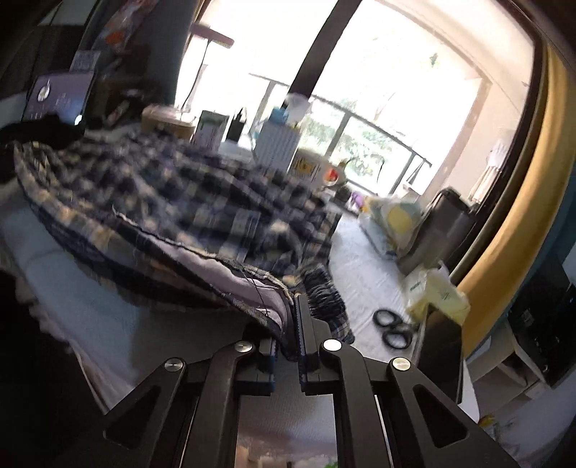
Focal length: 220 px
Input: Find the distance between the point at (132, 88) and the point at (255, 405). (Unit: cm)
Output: Best guess: 77.0 cm.
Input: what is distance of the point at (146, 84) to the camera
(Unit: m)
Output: 0.425 m, roughly.
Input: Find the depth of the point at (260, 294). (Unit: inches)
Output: 4.1 in from the camera.
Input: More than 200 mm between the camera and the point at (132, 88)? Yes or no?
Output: yes
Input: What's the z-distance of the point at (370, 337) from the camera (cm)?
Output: That's 20.0 cm.
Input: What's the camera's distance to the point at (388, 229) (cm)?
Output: 38.1 cm, roughly.
